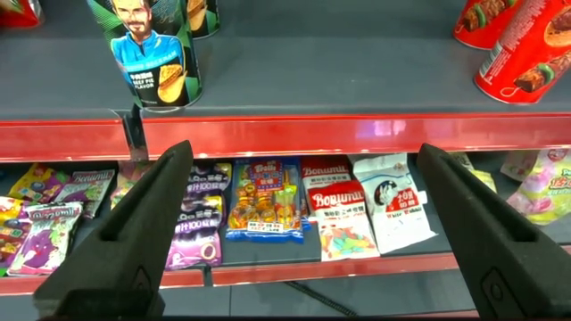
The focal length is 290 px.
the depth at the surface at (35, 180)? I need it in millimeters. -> That's 685 mm.
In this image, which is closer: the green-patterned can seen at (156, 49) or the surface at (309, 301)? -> It's the green-patterned can seen at (156, 49).
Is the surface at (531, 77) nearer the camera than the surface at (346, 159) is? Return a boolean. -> true
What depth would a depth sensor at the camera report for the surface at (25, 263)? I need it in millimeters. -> Approximately 577 mm.
